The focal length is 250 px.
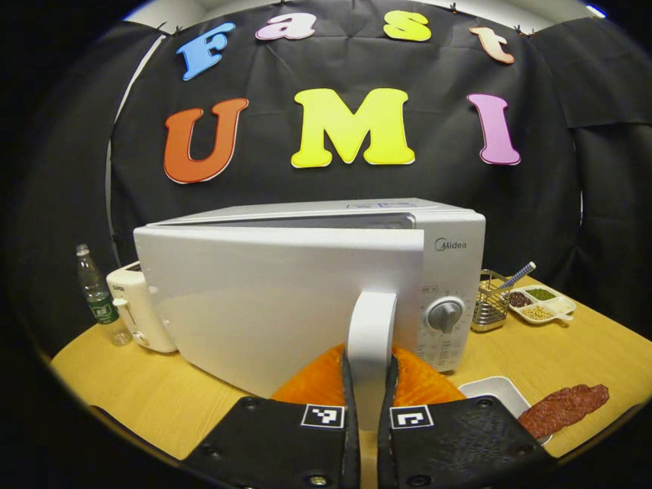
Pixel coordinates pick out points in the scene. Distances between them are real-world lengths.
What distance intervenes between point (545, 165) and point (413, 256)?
822 mm

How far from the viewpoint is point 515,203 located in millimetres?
564

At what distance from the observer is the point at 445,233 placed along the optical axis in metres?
0.189

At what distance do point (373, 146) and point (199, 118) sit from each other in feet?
1.795

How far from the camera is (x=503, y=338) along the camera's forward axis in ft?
0.926

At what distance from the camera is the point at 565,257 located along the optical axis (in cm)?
53.1

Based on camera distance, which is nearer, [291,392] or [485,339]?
[291,392]

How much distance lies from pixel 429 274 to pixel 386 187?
18.02 inches

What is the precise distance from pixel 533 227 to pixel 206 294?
0.851 meters

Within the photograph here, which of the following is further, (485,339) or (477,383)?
(485,339)

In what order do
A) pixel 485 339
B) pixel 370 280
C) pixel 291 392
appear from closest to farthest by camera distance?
1. pixel 291 392
2. pixel 370 280
3. pixel 485 339

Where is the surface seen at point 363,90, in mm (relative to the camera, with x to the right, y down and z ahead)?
(86, -503, 564)

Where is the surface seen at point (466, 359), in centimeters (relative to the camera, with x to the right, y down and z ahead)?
(18.7, 18.9, 26.3)

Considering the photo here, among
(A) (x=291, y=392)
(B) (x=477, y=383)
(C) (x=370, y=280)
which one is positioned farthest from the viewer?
(B) (x=477, y=383)

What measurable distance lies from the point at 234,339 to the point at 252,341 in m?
0.019

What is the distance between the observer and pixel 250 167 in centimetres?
61.0

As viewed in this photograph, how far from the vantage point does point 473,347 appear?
284 millimetres

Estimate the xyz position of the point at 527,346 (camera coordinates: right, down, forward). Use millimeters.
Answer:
(295, 187, 242)

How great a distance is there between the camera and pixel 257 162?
1.998 ft

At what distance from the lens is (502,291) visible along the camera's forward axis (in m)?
0.305

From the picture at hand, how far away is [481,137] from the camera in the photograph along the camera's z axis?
545 millimetres

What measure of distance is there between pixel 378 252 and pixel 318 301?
47 millimetres
